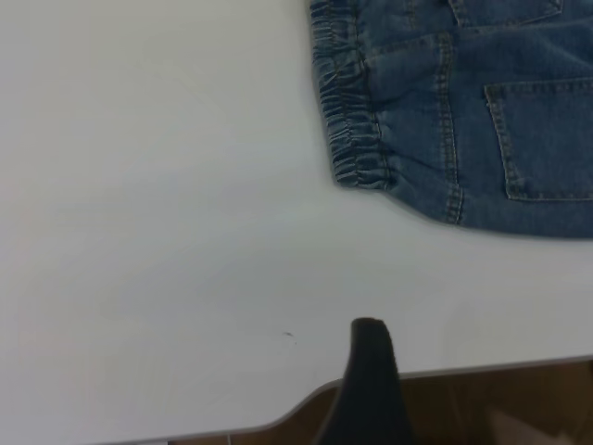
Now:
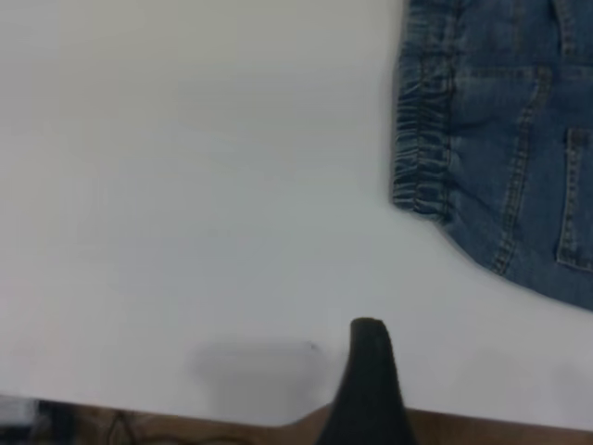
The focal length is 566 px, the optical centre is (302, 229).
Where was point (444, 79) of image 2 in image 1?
[356, 63]
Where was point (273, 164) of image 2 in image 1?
[216, 172]
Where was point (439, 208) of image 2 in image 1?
[382, 174]
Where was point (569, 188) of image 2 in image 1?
[500, 135]
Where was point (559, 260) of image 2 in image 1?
[510, 197]
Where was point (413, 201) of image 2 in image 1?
[356, 173]
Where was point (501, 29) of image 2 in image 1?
[397, 18]
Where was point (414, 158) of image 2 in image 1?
[347, 136]
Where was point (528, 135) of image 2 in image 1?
[446, 97]
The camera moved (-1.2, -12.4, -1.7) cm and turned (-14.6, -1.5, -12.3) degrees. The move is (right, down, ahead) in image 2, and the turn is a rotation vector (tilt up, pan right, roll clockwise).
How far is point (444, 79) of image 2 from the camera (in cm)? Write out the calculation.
Match in image 1: (356, 63)
Lens distortion: small
With the camera's turn undone = (356, 63) rotated by (14.6, 1.5, 12.3) degrees = (433, -90)
Disparity in y = -90 - 79 = -169 px
Pixels from centre = -90 - 229 = -319 px
Depth = (focal length × move down - pixels from centre × move ahead) / disparity = (566 × (-12.4) - (-319) × (-1.7)) / (-169) = (-7018.4 - 542.3) / (-169) = -7560.7 / (-169) = 44.7 cm
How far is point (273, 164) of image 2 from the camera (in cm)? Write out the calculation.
Match in image 1: (216, 172)
Lens distortion: small
With the camera's turn undone = (216, 172) rotated by (14.6, 1.5, 12.3) degrees = (257, 4)
Disparity in y = 4 - 164 = -160 px
Pixels from centre = 4 - 229 = -225 px
Depth = (focal length × move down - pixels from centre × move ahead) / disparity = (566 × (-12.4) - (-225) × (-1.7)) / (-160) = (-7018.4 - 382.5) / (-160) = -7400.9 / (-160) = 46.3 cm
